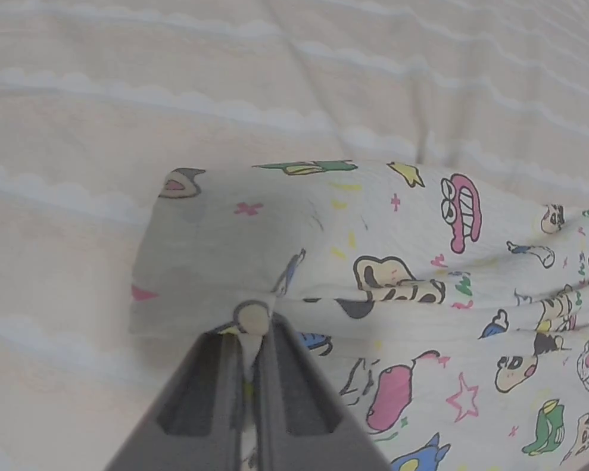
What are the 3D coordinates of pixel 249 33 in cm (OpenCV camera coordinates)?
(-3.1, -14.9, 19.6)

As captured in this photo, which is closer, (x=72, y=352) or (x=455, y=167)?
(x=72, y=352)

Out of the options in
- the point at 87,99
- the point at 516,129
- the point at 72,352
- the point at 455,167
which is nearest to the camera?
the point at 72,352

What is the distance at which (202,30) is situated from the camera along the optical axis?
18.7 cm

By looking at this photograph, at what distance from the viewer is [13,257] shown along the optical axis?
127mm

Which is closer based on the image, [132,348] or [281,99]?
[132,348]

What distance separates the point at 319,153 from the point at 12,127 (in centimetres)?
20.0

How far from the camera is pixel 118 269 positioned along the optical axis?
5.65 inches

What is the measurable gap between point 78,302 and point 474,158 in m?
0.276

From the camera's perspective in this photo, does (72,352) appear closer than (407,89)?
Yes

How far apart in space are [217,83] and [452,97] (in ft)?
0.632

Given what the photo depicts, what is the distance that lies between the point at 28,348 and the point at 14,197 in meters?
0.084

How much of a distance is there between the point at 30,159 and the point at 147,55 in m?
0.106

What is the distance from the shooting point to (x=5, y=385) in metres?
0.114

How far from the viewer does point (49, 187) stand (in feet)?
0.458

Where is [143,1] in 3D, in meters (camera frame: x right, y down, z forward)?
(-0.119, -0.183, 0.180)

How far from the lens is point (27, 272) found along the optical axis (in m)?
0.128

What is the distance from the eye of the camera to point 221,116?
6.91 inches

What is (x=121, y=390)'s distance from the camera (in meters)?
0.133

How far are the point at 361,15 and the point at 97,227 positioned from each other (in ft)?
0.891

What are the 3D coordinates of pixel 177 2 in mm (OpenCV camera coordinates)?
(-91, -183, 187)

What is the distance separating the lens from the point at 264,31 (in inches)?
7.85

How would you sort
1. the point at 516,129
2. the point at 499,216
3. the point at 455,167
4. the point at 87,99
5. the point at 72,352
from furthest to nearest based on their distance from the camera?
1. the point at 516,129
2. the point at 455,167
3. the point at 499,216
4. the point at 87,99
5. the point at 72,352
